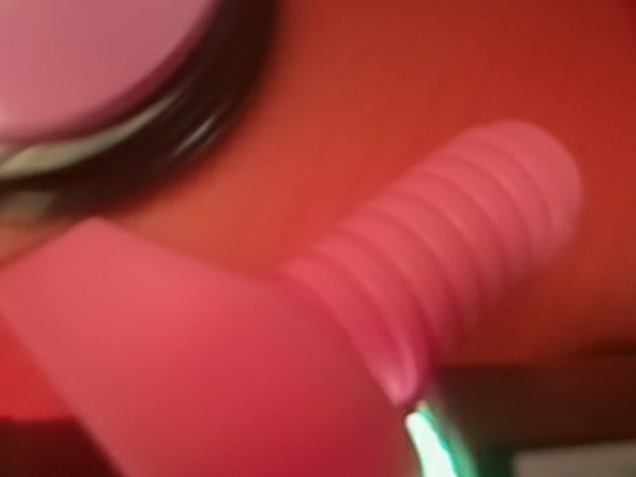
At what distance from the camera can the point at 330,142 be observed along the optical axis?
0.392 ft

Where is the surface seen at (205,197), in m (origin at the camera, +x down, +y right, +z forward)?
(-0.007, -0.021, 0.115)

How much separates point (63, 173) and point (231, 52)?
0.109 feet

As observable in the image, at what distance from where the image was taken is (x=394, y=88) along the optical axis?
0.402ft

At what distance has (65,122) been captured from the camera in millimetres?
86

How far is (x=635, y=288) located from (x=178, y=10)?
0.10 m

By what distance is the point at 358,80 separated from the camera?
0.12 meters

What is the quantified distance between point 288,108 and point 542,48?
0.183 ft

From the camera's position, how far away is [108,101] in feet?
0.29

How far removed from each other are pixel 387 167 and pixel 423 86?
0.060 feet

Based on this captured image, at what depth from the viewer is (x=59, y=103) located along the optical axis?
0.09 m

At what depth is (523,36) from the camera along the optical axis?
12.8cm

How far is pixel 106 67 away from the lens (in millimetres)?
87

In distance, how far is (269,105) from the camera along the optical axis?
11.8cm

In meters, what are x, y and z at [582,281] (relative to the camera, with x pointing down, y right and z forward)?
(0.009, 0.054, 0.127)

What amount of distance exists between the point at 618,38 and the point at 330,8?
0.210 feet

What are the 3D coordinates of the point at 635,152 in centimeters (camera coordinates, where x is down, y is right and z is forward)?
(-1.8, 6.8, 13.1)

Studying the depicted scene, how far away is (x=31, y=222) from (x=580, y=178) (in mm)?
107
